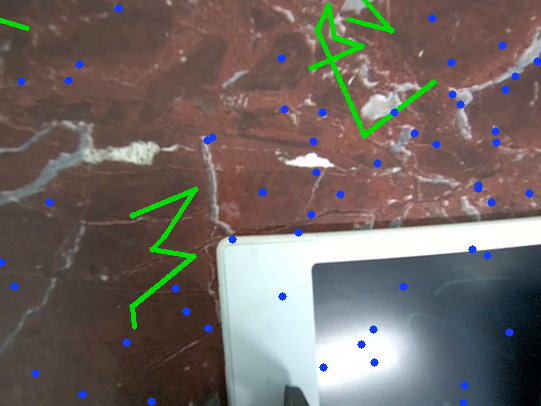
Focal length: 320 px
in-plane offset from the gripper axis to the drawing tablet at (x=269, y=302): right by 0.6 cm; up by 2.5 cm
